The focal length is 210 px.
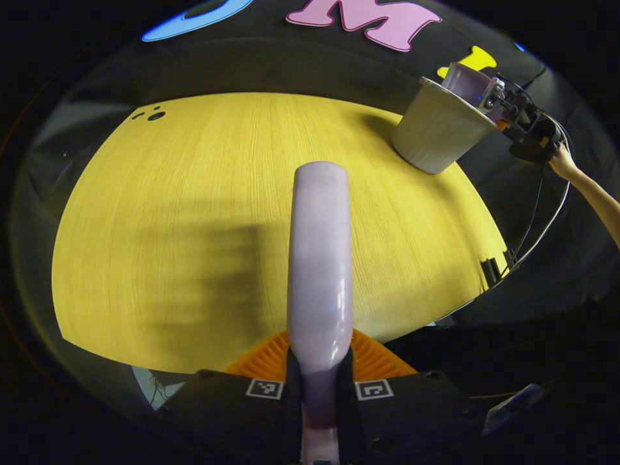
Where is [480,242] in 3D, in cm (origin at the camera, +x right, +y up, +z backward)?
(44.1, -2.7, -40.2)

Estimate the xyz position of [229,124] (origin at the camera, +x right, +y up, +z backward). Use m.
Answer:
(-0.185, 0.280, -0.386)

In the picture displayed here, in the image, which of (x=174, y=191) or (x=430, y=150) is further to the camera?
(x=430, y=150)

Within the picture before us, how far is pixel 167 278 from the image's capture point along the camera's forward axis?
227 millimetres

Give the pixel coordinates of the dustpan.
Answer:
[467,82]

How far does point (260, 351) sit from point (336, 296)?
0.057m

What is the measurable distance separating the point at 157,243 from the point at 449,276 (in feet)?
1.668

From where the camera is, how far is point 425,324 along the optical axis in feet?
0.901

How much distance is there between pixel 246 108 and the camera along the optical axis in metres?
0.429

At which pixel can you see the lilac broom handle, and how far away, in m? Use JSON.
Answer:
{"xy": [320, 258], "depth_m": 0.107}

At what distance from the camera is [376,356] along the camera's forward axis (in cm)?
8.9

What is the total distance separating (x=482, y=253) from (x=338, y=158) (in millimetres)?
445

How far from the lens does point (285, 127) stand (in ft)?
1.357

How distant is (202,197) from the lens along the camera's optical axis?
0.292 metres

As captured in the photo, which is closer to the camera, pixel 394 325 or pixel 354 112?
pixel 394 325

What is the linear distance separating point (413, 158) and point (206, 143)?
1.546 ft

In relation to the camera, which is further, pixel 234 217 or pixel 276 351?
pixel 234 217

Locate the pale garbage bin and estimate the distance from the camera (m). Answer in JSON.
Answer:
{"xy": [438, 132], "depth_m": 0.339}

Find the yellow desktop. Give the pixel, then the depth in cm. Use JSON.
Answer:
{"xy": [175, 213], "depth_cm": 27.0}

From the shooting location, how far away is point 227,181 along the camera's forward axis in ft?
1.031

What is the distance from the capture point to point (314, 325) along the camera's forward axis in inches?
3.70
